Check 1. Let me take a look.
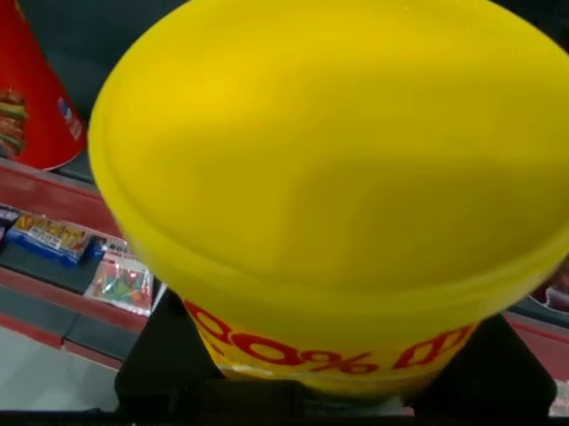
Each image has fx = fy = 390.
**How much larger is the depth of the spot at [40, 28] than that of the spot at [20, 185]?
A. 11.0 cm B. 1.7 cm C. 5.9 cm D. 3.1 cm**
A

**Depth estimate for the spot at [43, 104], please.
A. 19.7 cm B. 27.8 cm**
B

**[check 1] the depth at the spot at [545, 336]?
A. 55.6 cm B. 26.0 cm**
B

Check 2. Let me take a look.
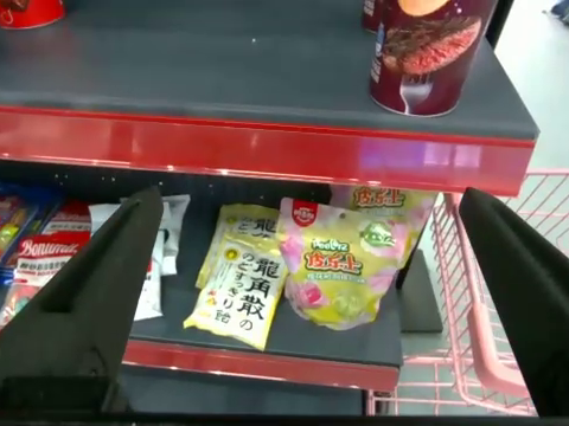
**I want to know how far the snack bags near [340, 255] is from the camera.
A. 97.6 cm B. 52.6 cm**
B

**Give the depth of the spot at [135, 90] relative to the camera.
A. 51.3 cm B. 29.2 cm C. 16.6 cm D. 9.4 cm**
B

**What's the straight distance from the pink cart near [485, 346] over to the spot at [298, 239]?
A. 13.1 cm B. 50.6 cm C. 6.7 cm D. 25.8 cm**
D

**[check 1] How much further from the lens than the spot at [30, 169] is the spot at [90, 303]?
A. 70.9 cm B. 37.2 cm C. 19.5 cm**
B

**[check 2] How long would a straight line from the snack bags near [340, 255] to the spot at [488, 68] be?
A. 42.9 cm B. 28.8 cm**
B

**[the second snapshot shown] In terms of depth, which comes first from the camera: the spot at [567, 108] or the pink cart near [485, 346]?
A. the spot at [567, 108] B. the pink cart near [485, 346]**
B

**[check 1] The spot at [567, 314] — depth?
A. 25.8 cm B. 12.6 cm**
A

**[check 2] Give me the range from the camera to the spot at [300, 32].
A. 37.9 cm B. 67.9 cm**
A

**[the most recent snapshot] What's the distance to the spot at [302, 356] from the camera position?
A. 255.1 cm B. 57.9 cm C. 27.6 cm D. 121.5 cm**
B

